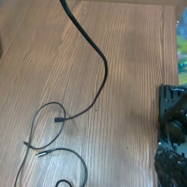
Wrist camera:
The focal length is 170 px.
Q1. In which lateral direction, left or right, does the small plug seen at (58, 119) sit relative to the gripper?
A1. left

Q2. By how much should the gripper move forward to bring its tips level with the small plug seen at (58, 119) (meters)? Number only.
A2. 0.361

